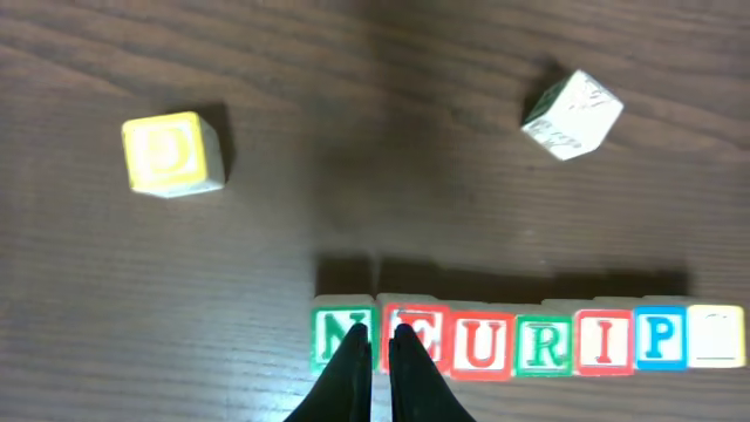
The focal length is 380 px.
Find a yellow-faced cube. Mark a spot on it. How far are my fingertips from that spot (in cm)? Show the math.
Where the fingertips would meet: pixel (373, 346), depth ≈ 9.5 cm
Yellow-faced cube: pixel (717, 338), depth ≈ 18.5 cm
Forward = object depth - fingertip depth = 18.5 - 9.5 = 9.0 cm
Right of the fingertips ≈ 16.8 cm
Down from the fingertips ≈ 2.9 cm
Total distance = √(forward² + right² + down²) = √(9.0² + 16.8² + 2.9²) = 19.3 cm
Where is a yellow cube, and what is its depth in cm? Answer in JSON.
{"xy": [175, 152], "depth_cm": 16.0}
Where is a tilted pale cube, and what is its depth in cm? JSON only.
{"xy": [571, 114], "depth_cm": 18.4}
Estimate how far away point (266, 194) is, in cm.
19.4
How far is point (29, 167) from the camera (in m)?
0.180
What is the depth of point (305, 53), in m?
0.201
